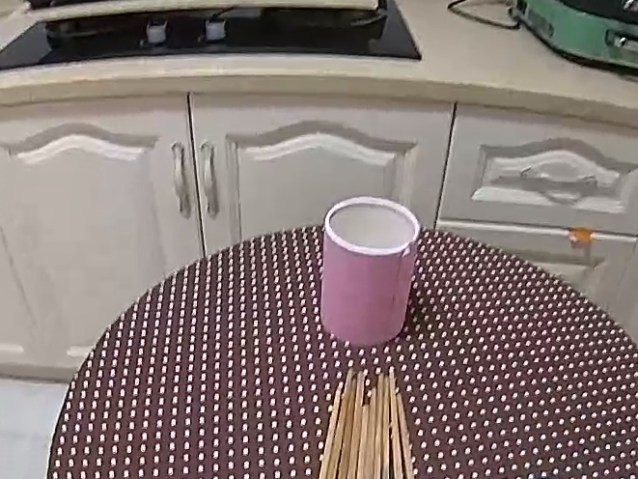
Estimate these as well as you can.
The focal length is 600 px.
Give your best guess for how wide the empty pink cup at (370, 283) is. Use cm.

roughly 7.9 cm

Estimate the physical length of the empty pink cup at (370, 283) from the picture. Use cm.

roughly 13.7 cm

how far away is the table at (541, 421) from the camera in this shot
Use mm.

roughly 472 mm

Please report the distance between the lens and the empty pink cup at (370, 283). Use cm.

roughly 50.6 cm

